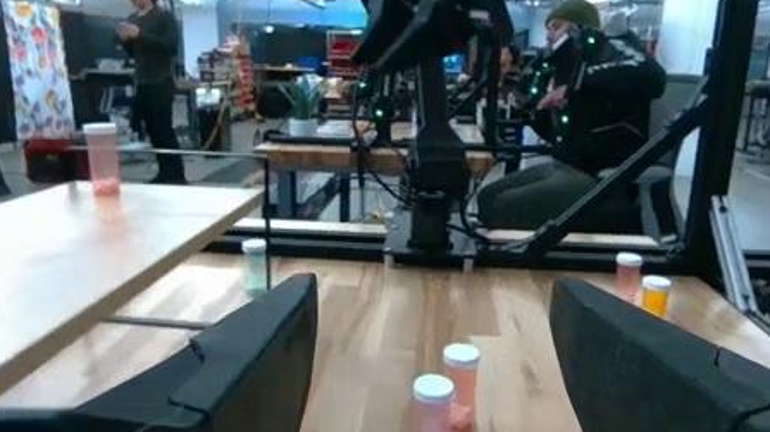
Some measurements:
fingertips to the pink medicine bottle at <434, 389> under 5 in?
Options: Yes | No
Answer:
No
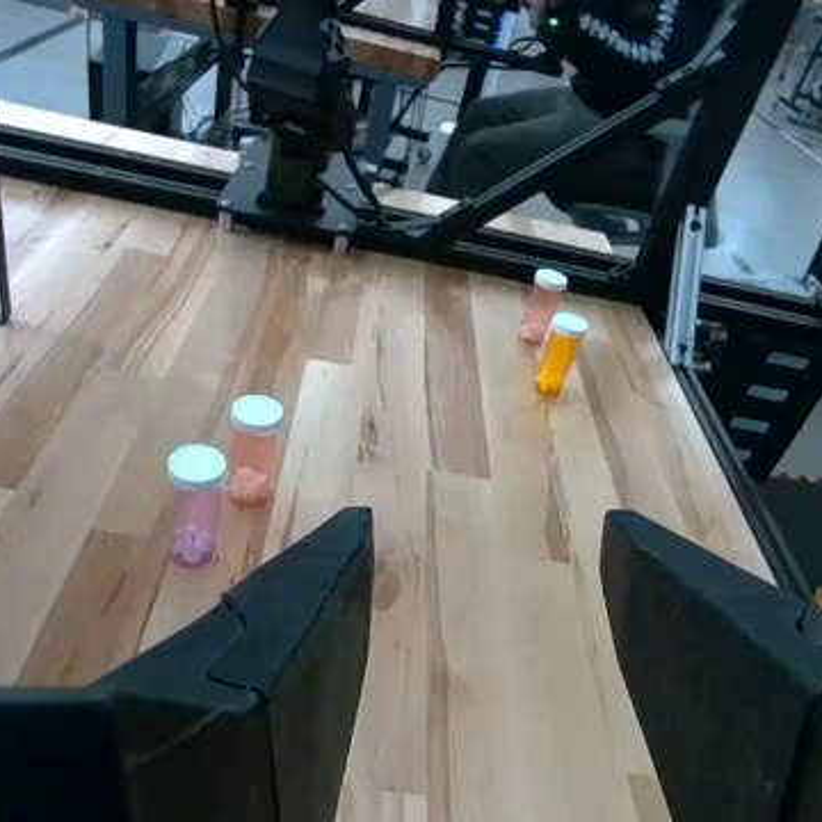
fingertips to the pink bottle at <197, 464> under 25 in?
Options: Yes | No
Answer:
Yes
